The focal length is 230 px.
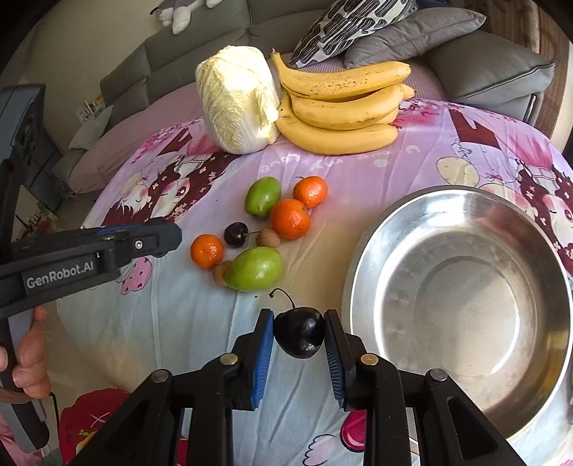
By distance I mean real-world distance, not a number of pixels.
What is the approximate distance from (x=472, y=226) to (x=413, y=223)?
6.9cm

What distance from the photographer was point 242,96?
24.4 centimetres

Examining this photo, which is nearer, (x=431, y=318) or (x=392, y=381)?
(x=392, y=381)

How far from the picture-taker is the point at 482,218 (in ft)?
0.555

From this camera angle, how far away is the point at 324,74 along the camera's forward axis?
0.240 m

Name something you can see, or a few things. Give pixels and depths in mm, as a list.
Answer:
- steel bowl (367, 260): 172 mm
- napa cabbage (238, 102): 248 mm
- larger (254, 269): 193 mm

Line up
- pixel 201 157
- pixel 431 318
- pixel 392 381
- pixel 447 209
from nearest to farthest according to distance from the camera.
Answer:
pixel 392 381
pixel 431 318
pixel 447 209
pixel 201 157

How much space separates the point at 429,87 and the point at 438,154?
0.281m

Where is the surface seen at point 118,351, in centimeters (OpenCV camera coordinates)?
(-22.0, 14.5, 21.0)

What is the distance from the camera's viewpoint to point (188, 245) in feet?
0.889

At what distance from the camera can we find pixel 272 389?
0.153 metres

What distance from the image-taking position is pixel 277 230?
22.4 cm

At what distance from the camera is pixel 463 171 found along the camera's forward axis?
0.700ft

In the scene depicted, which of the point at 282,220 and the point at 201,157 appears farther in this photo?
the point at 201,157

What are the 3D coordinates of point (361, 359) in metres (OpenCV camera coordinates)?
(0.028, 0.047, 0.074)

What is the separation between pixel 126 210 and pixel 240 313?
1.114 ft

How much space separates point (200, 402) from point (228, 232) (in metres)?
0.200

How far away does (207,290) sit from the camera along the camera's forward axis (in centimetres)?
22.6
